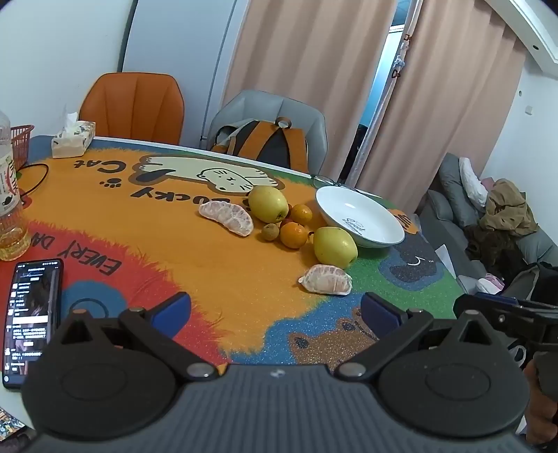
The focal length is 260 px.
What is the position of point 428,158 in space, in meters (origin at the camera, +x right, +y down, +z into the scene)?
(1.265, -0.619, 1.836)

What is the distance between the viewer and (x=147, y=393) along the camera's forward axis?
46 mm

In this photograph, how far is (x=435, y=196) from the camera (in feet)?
6.39

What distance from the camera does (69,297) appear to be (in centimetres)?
21.6

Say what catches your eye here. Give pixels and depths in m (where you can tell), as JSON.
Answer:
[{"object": "white bowl", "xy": [363, 217], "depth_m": 0.566}, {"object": "tissue pack", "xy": [73, 139], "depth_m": 0.427}, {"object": "backpack", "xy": [264, 142], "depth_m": 0.895}, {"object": "small brown fruit", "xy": [270, 231], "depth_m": 0.399}, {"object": "phone", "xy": [31, 317]}]

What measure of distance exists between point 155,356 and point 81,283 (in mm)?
260

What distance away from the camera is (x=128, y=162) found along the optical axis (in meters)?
0.49

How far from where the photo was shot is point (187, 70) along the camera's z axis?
977mm

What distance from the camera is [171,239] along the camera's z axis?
348mm

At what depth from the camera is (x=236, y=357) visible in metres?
0.24

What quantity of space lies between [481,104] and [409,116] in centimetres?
88.3

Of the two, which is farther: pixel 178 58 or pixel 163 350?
pixel 178 58

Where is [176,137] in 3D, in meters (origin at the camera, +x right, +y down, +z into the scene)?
(-0.436, -0.416, 1.026)

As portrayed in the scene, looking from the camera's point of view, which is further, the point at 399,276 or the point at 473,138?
the point at 473,138

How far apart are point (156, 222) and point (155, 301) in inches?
5.97

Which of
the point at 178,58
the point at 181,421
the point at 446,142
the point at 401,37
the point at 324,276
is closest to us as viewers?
the point at 181,421

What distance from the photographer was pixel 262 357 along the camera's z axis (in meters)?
0.25

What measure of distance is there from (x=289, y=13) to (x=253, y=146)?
3.659 ft
